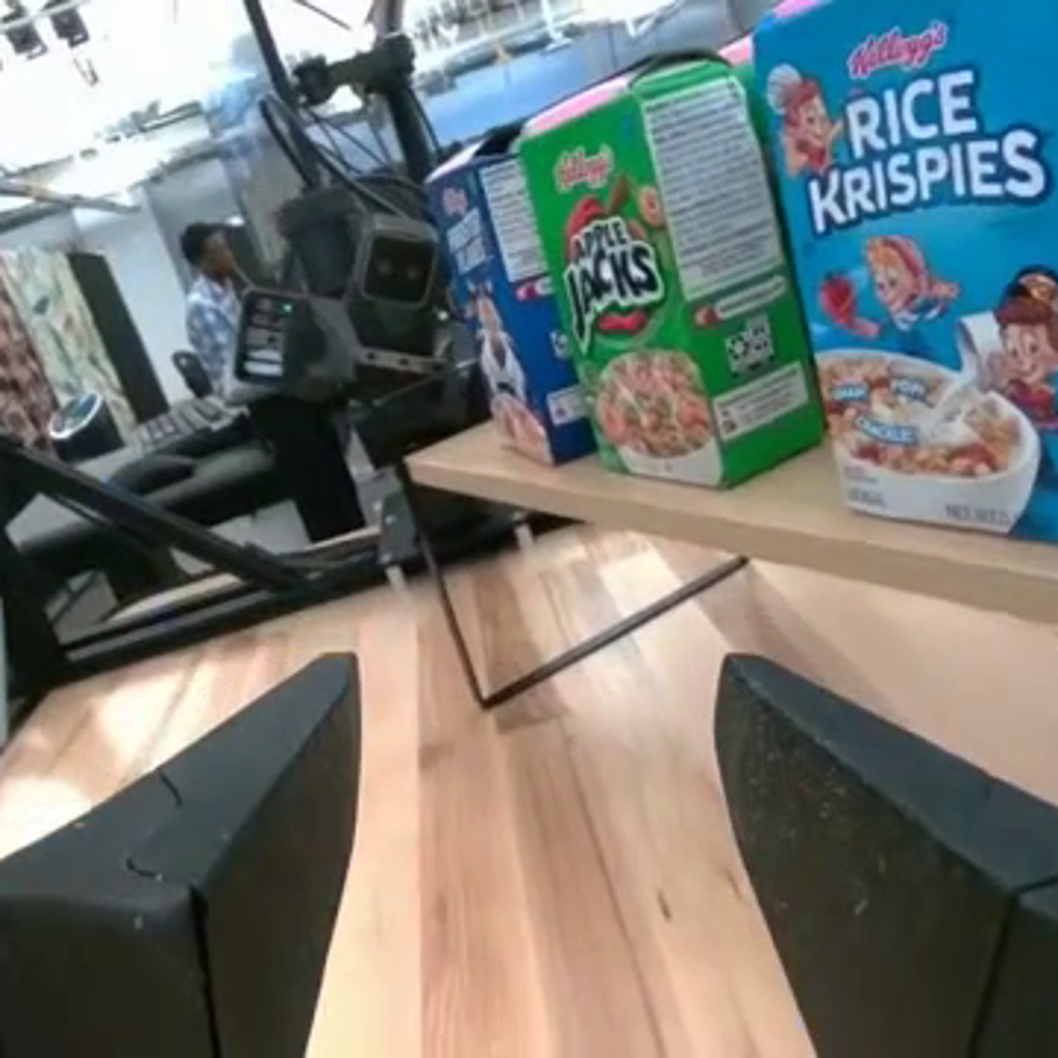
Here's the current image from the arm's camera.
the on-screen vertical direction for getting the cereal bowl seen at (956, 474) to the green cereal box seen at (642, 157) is up
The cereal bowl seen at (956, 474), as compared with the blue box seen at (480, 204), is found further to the right in the image.
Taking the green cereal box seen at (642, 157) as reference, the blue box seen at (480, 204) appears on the left side in the photo.
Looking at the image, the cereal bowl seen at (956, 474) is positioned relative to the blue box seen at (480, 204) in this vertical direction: down.
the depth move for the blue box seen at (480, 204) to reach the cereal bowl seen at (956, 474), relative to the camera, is closer
